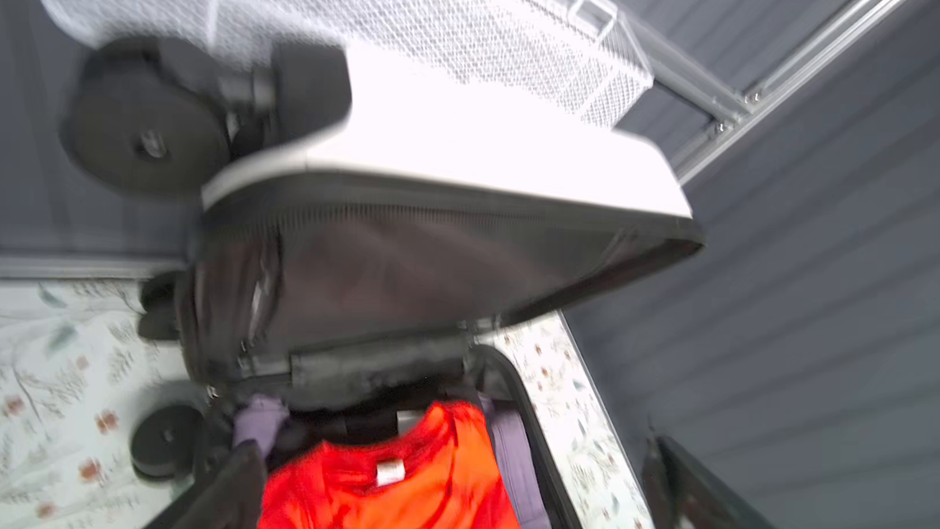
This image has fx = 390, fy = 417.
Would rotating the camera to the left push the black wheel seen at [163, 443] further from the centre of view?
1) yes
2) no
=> 2
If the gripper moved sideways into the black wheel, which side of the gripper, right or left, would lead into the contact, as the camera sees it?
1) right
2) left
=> 2
